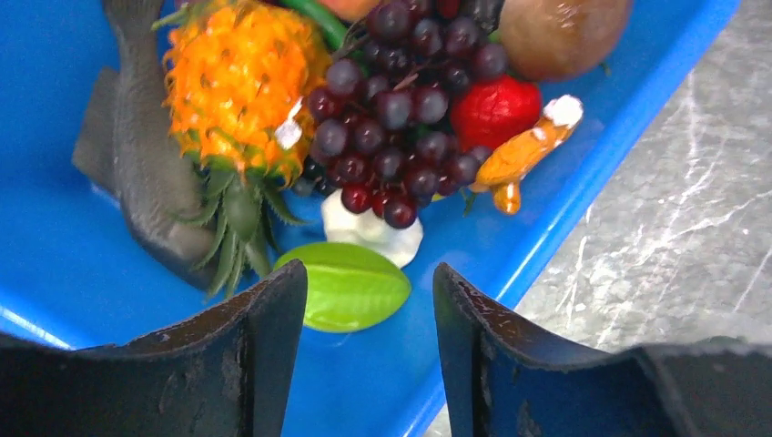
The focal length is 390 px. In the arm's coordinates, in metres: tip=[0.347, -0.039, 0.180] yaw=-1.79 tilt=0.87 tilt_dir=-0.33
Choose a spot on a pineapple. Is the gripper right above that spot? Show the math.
Pineapple: pixel (248, 59)
Where the gripper would land: (353, 239)
Offset right in the picture ≈ -0.059 m
Offset up in the picture ≈ 0.099 m
Picture right, in the arm's axes = (cos(yaw), sin(yaw)) = (cos(-1.79), sin(-1.79)) = (-0.217, -0.976)
Picture up, in the arm's axes = (-sin(yaw), cos(yaw)) = (0.976, -0.217)
Move = offset right × picture right + offset up × picture up = -0.059 × (-0.217, -0.976) + 0.099 × (0.976, -0.217) = (0.109, 0.036) m
New position = tip + move = (0.347, -0.039) + (0.109, 0.036) = (0.456, -0.003) m
Distance to move = √(0.109² + 0.036²) = 0.115 m
Lined up (within 0.02 m)? 0.115 ≥ 0.02, so no
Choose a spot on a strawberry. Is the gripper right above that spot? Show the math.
Strawberry: pixel (497, 111)
Where the gripper would land: (353, 239)
Offset right in the picture ≈ 0.083 m
Offset up in the picture ≈ 0.081 m
Picture right, in the arm's axes = (cos(yaw), sin(yaw)) = (cos(-1.79), sin(-1.79)) = (-0.217, -0.976)
Picture up, in the arm's axes = (-sin(yaw), cos(yaw)) = (0.976, -0.217)
Move = offset right × picture right + offset up × picture up = 0.083 × (-0.217, -0.976) + 0.081 × (0.976, -0.217) = (0.061, -0.099) m
New position = tip + move = (0.347, -0.039) + (0.061, -0.099) = (0.408, -0.138) m
Distance to move = √(0.061² + (-0.099)²) = 0.116 m
Lined up (within 0.02 m)? 0.116 ≥ 0.02, so no
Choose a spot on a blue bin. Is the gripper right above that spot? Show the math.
Blue bin: pixel (89, 295)
Where the gripper would land: (353, 239)
Offset right in the picture ≈ -0.144 m
Offset up in the picture ≈ -0.025 m
Picture right, in the arm's axes = (cos(yaw), sin(yaw)) = (cos(-1.79), sin(-1.79)) = (-0.217, -0.976)
Picture up, in the arm's axes = (-sin(yaw), cos(yaw)) = (0.976, -0.217)
Move = offset right × picture right + offset up × picture up = -0.144 × (-0.217, -0.976) + (-0.025) × (0.976, -0.217) = (0.007, 0.146) m
New position = tip + move = (0.347, -0.039) + (0.007, 0.146) = (0.354, 0.107) m
Distance to move = √(0.007² + 0.146²) = 0.146 m
Lined up (within 0.02 m)? 0.146 ≥ 0.02, so no
